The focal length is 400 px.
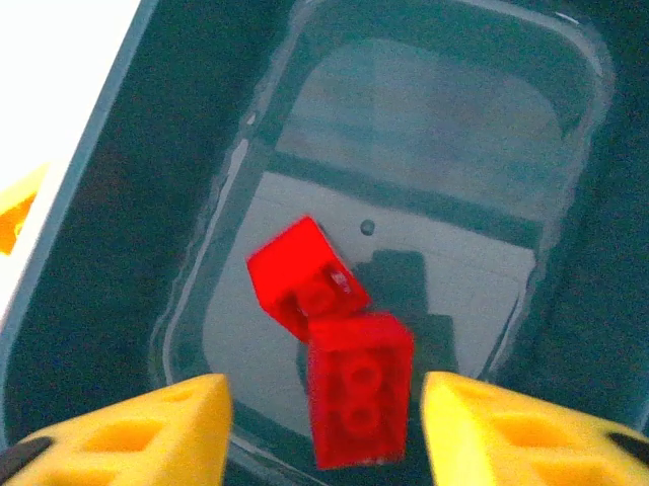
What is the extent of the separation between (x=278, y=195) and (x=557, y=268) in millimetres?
113

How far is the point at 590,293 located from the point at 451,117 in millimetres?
85

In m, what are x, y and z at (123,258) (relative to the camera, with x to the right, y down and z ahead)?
(-0.071, 0.005, 0.143)

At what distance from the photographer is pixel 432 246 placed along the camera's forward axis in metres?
0.161

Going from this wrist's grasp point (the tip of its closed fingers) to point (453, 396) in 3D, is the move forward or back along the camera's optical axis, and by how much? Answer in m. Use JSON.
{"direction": "back", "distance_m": 0.017}

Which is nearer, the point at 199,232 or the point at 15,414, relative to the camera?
the point at 15,414

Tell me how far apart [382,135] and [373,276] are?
6.0 cm

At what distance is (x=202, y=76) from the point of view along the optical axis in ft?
0.474

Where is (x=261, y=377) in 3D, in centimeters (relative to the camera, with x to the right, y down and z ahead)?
(-2.5, 5.7, 16.9)

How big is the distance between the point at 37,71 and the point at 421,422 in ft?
0.796

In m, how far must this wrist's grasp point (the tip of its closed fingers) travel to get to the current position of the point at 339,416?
0.035

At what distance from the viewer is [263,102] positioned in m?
0.173

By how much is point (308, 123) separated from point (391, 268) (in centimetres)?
7.3

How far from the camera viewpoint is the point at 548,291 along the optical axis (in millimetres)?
145

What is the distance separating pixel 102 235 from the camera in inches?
5.17

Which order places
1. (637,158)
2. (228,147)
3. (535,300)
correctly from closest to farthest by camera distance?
(637,158) → (535,300) → (228,147)

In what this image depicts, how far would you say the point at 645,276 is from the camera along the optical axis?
104mm

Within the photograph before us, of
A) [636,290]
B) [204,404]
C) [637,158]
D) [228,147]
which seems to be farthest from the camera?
[228,147]

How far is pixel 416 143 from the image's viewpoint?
0.166 metres

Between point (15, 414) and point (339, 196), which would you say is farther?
point (339, 196)

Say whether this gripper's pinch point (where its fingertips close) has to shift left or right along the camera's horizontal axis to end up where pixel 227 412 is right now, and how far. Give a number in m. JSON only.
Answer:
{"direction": "left", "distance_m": 0.023}

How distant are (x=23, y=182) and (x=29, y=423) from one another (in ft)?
0.336

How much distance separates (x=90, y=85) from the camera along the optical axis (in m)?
0.120

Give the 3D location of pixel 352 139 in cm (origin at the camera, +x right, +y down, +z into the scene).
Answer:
(1.4, -4.5, 17.1)

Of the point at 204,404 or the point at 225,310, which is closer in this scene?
the point at 204,404

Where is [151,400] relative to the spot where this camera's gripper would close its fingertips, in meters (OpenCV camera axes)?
(-0.034, -0.005, -0.016)

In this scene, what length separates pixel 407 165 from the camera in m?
0.165
